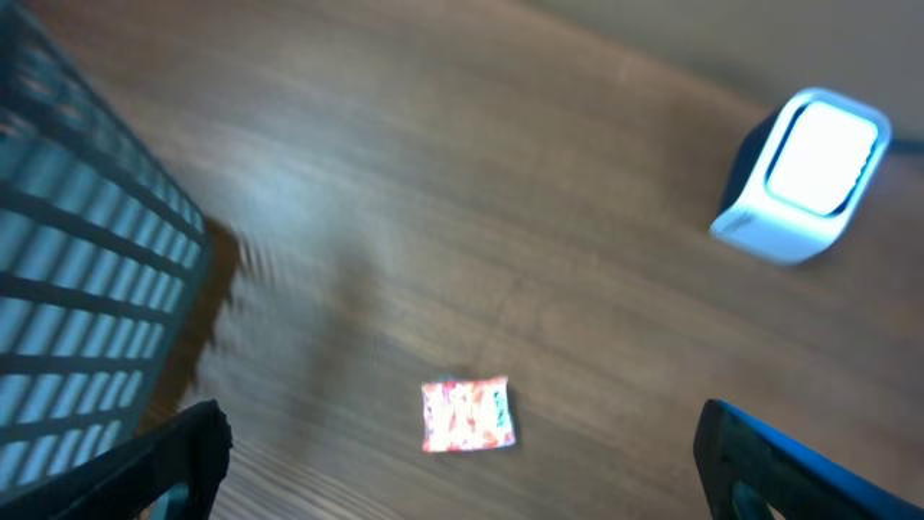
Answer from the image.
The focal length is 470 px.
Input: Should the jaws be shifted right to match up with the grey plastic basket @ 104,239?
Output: No
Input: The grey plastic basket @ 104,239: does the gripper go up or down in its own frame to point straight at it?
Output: Down
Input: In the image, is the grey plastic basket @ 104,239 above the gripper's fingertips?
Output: Yes
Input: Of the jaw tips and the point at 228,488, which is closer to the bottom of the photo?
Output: The point at 228,488
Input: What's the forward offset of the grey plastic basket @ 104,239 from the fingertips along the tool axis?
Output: 171 millimetres
